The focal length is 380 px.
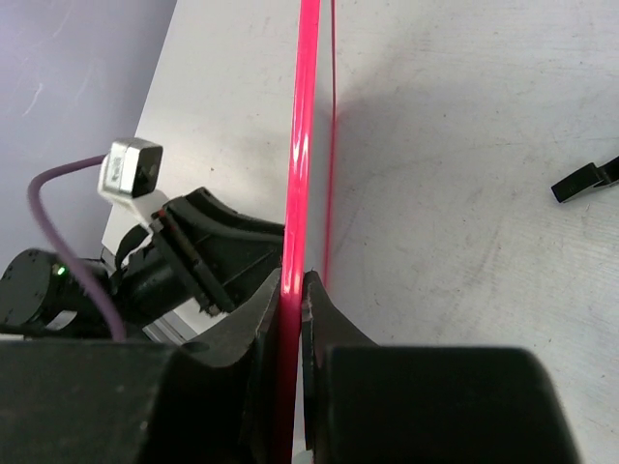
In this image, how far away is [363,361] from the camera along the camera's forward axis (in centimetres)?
3.8

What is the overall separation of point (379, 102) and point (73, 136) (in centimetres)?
55.1

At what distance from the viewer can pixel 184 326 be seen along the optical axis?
52.1 cm

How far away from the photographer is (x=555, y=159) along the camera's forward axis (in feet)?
0.909

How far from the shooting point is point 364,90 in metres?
0.389

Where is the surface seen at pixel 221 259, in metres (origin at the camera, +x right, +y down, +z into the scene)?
(-0.071, 0.017, 0.301)

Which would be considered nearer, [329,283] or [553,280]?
[553,280]

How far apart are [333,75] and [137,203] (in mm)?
245

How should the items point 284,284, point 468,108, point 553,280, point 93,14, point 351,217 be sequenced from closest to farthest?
point 284,284 < point 553,280 < point 468,108 < point 351,217 < point 93,14

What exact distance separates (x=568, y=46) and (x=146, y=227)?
1.145 feet

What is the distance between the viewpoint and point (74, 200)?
2.242 feet

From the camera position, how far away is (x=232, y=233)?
0.970ft

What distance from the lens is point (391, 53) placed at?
1.229ft

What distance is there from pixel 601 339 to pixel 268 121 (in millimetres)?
393

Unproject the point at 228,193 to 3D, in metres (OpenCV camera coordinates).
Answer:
(-0.107, -0.058, 0.498)

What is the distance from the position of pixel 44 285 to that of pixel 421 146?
0.318 meters

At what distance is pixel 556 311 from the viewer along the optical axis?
0.265m

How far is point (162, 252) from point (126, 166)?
0.231 ft

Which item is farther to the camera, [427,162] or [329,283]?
[329,283]

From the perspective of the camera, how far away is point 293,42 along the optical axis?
0.461 m

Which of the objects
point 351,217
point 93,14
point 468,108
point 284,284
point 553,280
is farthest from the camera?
point 93,14

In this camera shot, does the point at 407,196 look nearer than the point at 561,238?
No

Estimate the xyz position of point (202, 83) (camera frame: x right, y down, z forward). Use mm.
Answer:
(-162, -233, 569)
